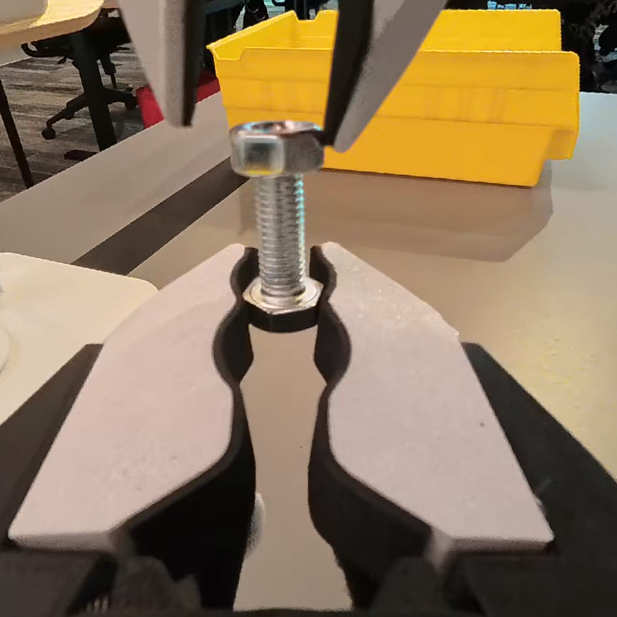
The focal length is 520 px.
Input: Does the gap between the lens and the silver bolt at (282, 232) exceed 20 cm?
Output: nope
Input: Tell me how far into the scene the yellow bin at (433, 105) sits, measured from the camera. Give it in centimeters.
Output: about 40.0 cm
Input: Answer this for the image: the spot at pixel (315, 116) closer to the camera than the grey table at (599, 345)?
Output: nope
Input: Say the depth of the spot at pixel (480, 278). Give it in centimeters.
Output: about 32.5 cm
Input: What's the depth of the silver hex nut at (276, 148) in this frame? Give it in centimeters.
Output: about 9.0 cm
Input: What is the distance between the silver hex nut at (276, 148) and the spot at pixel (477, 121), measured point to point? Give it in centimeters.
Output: about 35.5 cm
